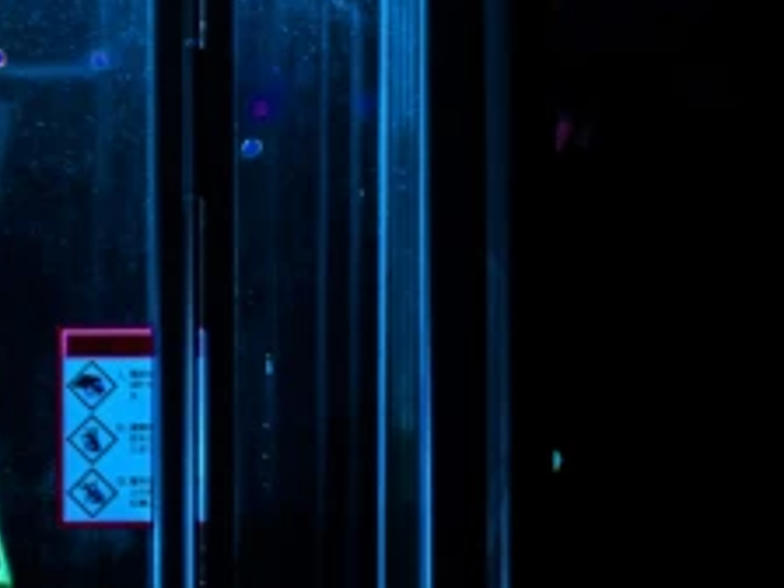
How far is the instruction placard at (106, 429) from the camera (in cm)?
471.9
